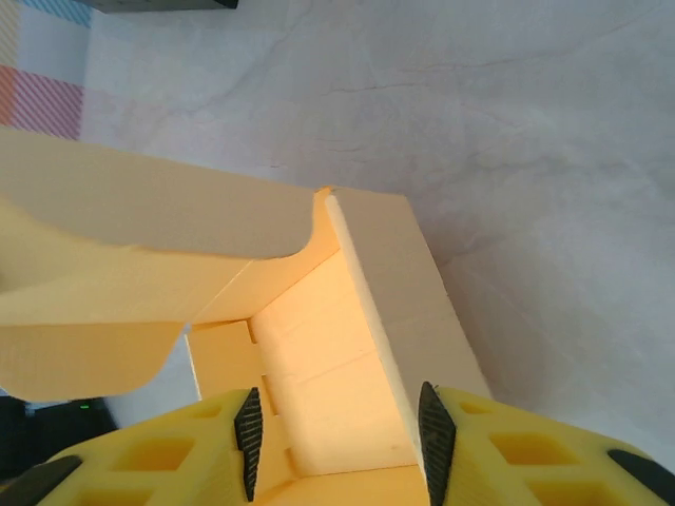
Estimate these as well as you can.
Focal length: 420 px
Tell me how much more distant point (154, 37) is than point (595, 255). About 10.9 inches.
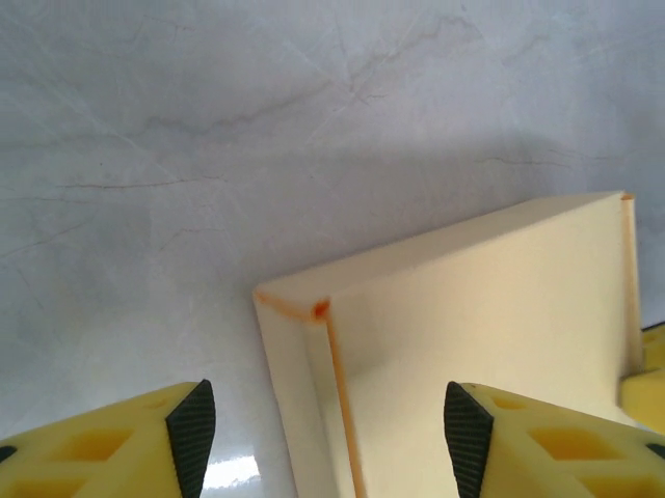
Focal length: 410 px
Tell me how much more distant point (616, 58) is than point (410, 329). About 4.7 inches.
